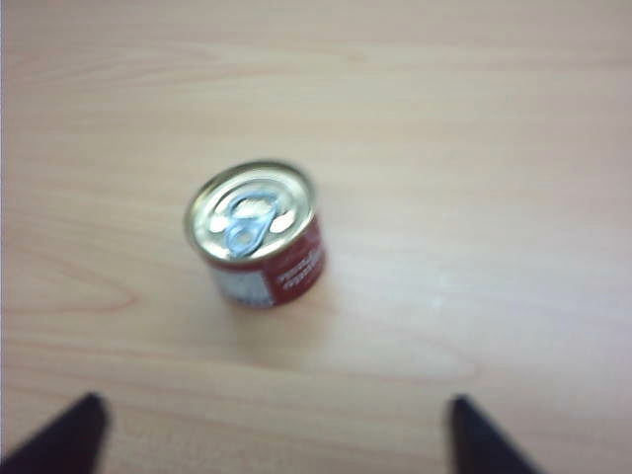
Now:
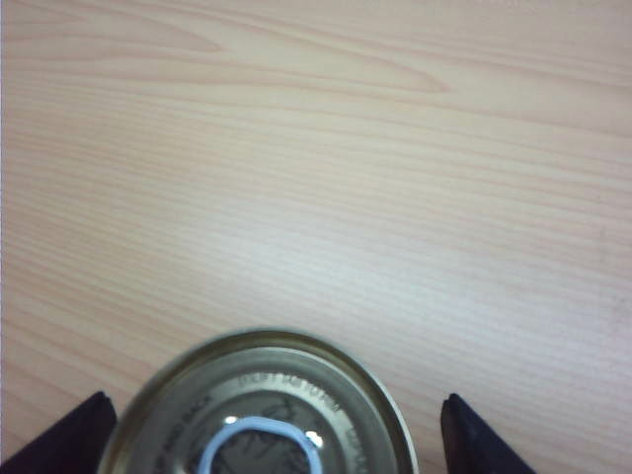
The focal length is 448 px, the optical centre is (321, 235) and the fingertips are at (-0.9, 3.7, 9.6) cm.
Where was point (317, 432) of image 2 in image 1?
[278, 192]
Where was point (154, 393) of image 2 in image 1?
[211, 183]
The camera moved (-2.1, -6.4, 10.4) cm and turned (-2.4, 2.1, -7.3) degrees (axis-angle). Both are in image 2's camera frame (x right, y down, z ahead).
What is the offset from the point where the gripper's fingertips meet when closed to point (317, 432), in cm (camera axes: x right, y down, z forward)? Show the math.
Match in image 1: (278, 192)
Lens distortion: small
Corrected for the turn = (278, 192) rotated by (2.4, -2.1, 7.3) degrees = (268, 167)
Disparity in y = 167 − 432 = -265 px
Pixels from centre = 167 − 235 = -68 px
Depth = (focal length × move down − pixels from centre × move ahead) ÷ disparity = (448 × (-6.4) − (-68) × 10.4) ÷ (-265) = (-2867.2 − (-707.2)) ÷ (-265) = -2160 ÷ (-265) = 8.2 cm
Right of the camera = (x − centre x) × depth ÷ focal length = (317 − 321) × 8.2 ÷ 448 = -0.1 cm
Down from the camera = (y − centre y) × depth ÷ focal length = (432 − 235) × 8.2 ÷ 448 = 3.6 cm
From the fingertips = (right, down, depth) − fingertips = (-0.1, 3.6, 8.2) − (-0.9, 3.7, 9.6) = (0.8, -0.1, -1.4) cm
Between the fingers? yes
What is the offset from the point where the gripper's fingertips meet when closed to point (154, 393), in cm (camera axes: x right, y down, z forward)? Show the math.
Match in image 1: (211, 183)
Lens distortion: small
Corrected for the turn = (211, 183) rotated by (2.4, -2.1, 7.3) degrees = (202, 148)
Disparity in y = 148 − 393 = -245 px
Pixels from centre = 148 − 235 = -87 px
Depth = (focal length × move down − pixels from centre × move ahead) ÷ disparity = (448 × (-6.4) − (-87) × 10.4) ÷ (-245) = (-2867.2 − (-904.8)) ÷ (-245) = -1962.4 ÷ (-245) = 8.0 cm
Right of the camera = (x − centre x) × depth ÷ focal length = (154 − 321) × 8.0 ÷ 448 = -3.0 cm
Down from the camera = (y − centre y) × depth ÷ focal length = (393 − 235) × 8.0 ÷ 448 = 2.8 cm
From the fingertips = (right, down, depth) − fingertips = (-3.0, 2.8, 8.0) − (-0.9, 3.7, 9.6) = (-2.1, -0.9, -1.6) cm
Between the fingers? maybe
